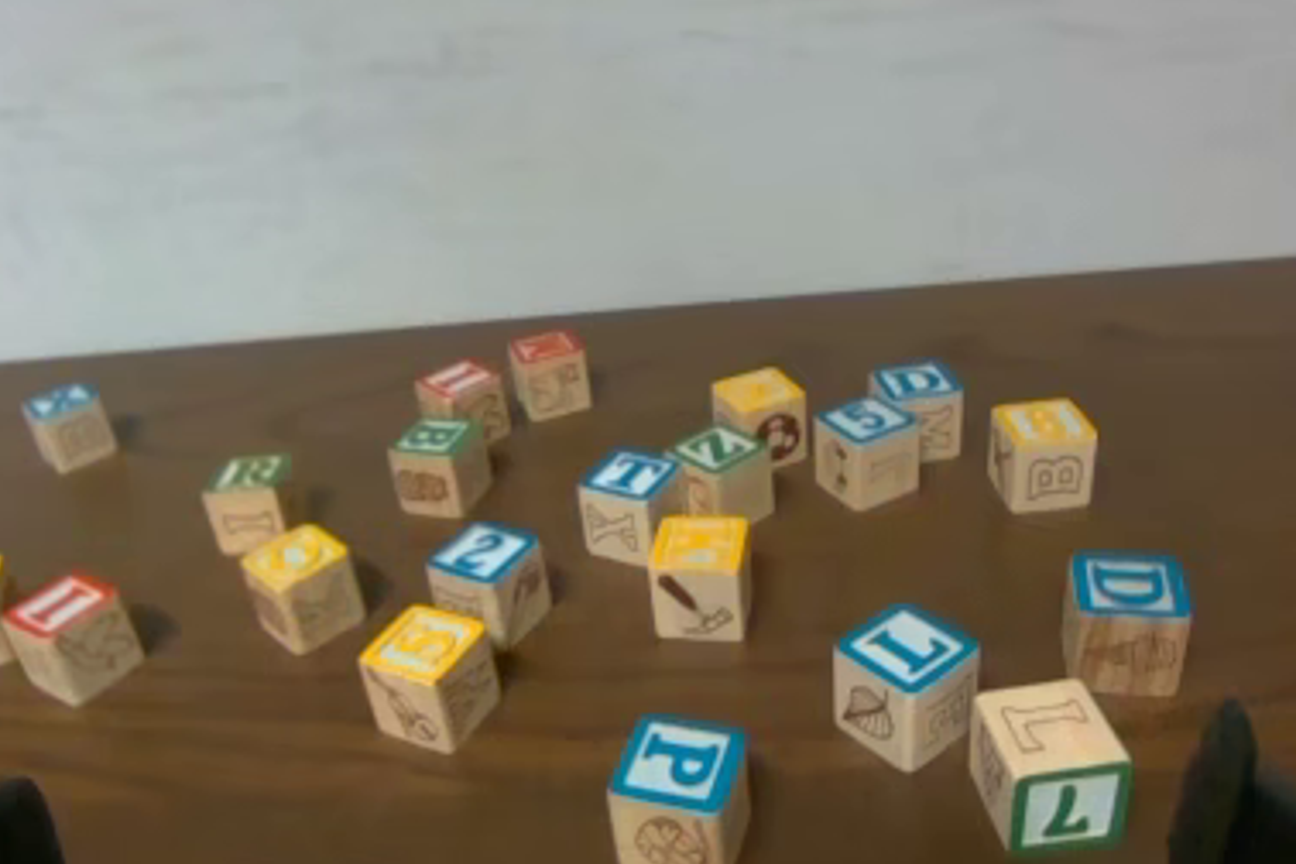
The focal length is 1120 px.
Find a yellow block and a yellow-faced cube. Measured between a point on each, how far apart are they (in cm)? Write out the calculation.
Yellow block: at (701, 543), depth ≈ 36.9 cm
Yellow-faced cube: at (426, 663), depth ≈ 33.5 cm
Gap across the image ≈ 9.2 cm
Depth gap = 36.9 - 33.5 = 3.4 cm
Distance = √(gap across the image² + depth gap²) = √(9.2² + 3.4²) = 9.8 cm
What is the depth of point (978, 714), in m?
0.294
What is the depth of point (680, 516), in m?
0.412
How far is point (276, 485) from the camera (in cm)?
44.3
